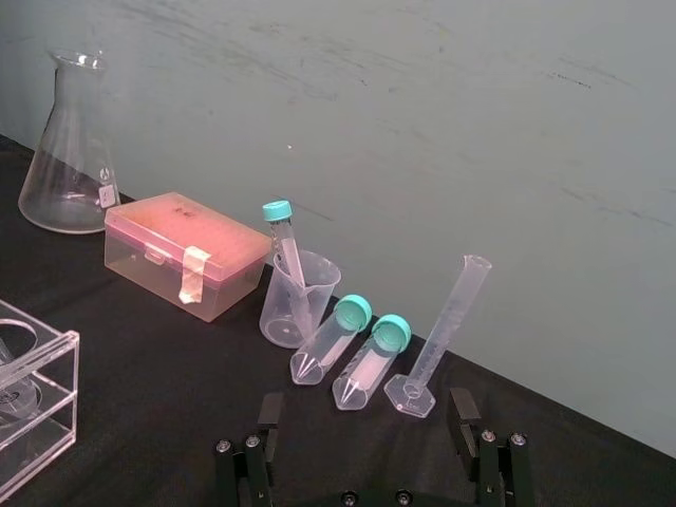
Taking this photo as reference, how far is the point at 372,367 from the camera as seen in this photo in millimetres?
336

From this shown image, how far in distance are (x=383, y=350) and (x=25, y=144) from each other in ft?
3.16

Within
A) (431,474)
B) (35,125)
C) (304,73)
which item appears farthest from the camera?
(35,125)

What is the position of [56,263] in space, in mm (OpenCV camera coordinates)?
(-237, 3, 343)

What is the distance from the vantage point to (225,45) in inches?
26.19

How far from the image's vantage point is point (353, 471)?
0.26 m

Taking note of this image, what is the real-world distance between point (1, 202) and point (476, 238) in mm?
578

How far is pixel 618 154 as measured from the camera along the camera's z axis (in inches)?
20.95

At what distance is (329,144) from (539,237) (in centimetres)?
34.6

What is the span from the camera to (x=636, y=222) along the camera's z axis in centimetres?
55.0

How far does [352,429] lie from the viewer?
29.2 centimetres

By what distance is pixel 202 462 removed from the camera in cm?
23.6

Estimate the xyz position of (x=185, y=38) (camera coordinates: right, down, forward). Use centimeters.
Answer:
(-26.0, -36.9, 68.5)

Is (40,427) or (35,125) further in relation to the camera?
(35,125)

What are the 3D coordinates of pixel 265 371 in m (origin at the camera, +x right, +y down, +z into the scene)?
(-0.058, 0.084, 0.313)

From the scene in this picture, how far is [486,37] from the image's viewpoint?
1.769 ft

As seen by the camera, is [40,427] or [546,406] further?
[546,406]

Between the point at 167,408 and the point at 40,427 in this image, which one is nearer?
the point at 40,427

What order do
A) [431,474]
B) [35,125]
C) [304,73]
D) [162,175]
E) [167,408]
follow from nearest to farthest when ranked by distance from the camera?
1. [167,408]
2. [431,474]
3. [304,73]
4. [162,175]
5. [35,125]

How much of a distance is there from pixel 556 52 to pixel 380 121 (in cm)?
24.2

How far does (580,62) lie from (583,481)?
474 mm

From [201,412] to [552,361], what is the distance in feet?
1.88

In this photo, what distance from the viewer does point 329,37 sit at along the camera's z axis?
0.61 m
